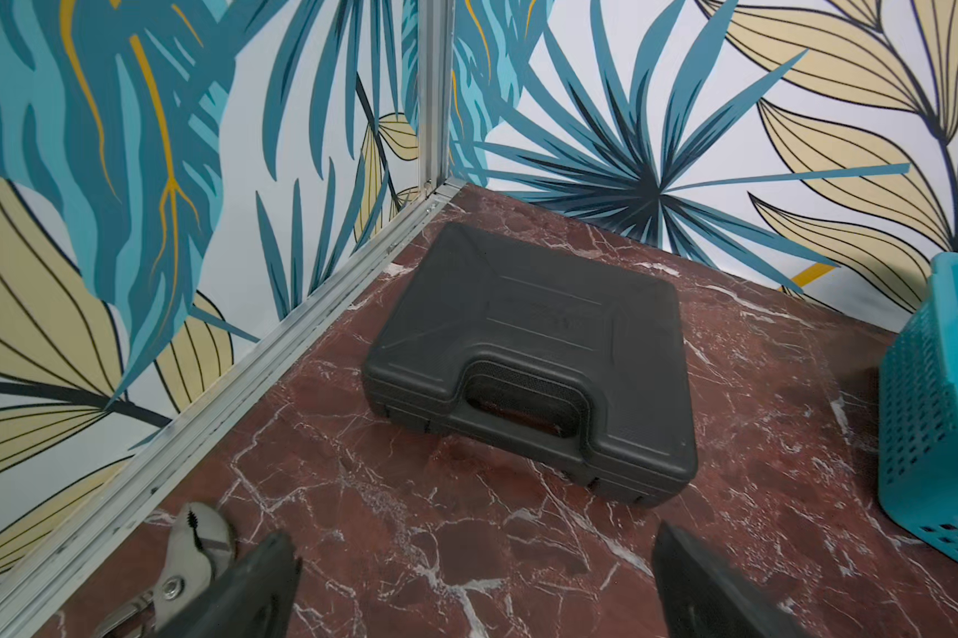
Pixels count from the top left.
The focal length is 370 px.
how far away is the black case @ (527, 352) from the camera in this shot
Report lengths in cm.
27.1cm
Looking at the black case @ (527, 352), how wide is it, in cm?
22.2cm
